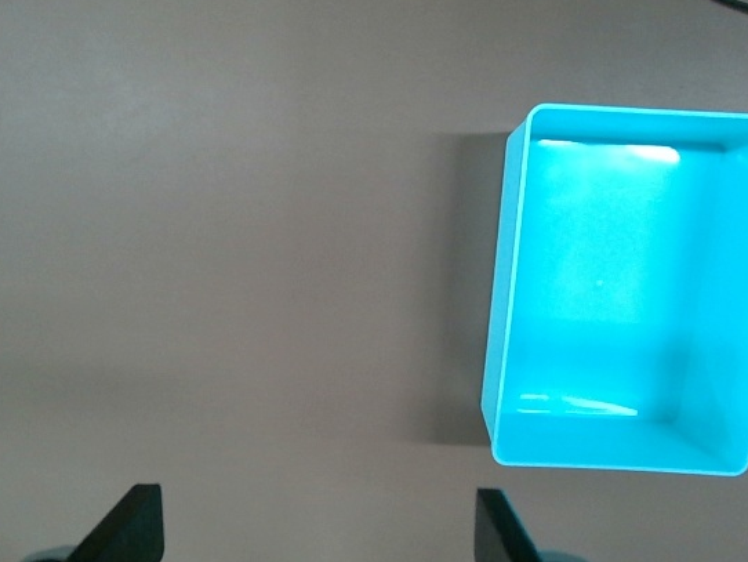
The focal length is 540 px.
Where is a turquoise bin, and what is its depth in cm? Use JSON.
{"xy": [646, 236], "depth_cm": 54.9}
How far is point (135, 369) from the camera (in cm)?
58.7
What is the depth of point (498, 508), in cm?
13.2
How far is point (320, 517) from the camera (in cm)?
61.7
